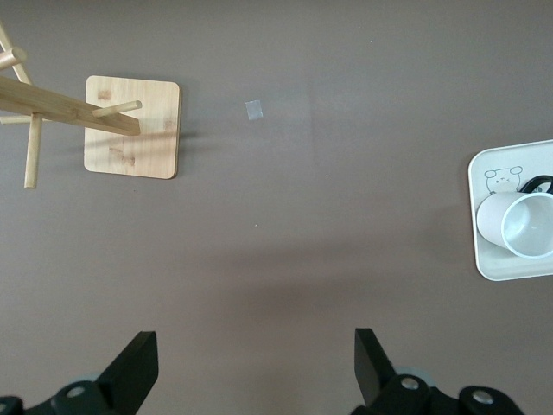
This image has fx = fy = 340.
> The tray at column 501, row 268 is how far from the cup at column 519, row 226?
Approximately 8 centimetres
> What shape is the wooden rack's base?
Square with rounded corners
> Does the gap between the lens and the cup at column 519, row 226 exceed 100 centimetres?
No
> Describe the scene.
A plain grey-brown surface is seen from above, with a wooden rack with pegs on one side and a white mug lying on a white tray on the other. Two black gripper fingers reach in from the bottom edge. A small pale square piece of something lies on the surface between the rack and the tray.
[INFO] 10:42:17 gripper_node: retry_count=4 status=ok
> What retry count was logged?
4
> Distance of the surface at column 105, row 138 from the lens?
Approximately 57 centimetres
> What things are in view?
A wooden peg rack, a white mug with a dark handle, a white tray with an animal drawing, a small pale square and two black gripper fingers.
